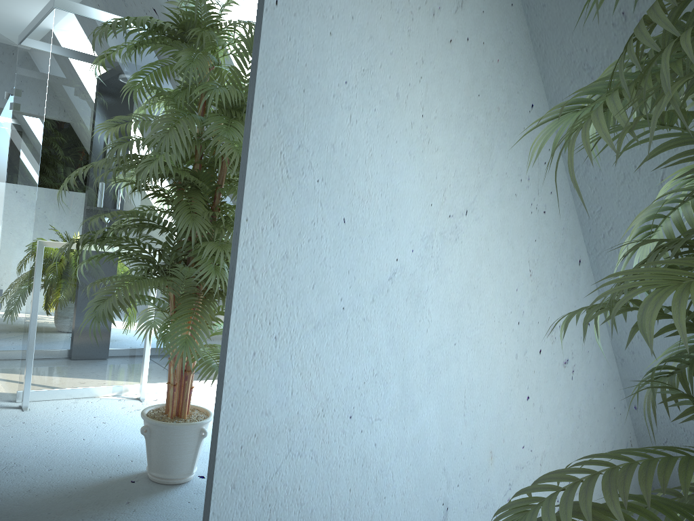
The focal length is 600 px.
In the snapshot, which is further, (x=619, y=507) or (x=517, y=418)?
(x=517, y=418)

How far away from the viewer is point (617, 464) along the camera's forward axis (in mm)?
2517

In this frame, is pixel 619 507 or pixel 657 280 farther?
pixel 619 507

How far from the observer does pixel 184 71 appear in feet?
4.10

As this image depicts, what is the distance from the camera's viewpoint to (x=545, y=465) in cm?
219

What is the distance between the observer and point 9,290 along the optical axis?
1089mm

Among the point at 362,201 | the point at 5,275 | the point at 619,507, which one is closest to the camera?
the point at 619,507

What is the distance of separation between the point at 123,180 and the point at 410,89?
804mm

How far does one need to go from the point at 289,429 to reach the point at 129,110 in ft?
2.68

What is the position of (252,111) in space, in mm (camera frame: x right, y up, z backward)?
(-211, 331, -1339)

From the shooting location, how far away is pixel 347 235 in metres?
1.53

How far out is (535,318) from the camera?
2062 mm

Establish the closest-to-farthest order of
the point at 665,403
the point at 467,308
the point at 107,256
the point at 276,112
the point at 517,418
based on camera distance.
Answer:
the point at 665,403 → the point at 107,256 → the point at 276,112 → the point at 467,308 → the point at 517,418

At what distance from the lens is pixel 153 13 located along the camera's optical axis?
120cm

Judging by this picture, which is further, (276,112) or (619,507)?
(276,112)

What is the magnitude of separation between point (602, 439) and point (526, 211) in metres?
1.08

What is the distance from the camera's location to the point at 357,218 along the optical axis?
1546 mm

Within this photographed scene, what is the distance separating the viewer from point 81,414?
119cm

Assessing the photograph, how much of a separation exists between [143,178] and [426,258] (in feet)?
2.71

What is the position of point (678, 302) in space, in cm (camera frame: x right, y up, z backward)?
(30, -4, -54)

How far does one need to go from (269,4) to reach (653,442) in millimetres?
2314

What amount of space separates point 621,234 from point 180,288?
1527 mm

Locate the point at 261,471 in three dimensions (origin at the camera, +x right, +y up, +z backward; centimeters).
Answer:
(-21, -50, -144)
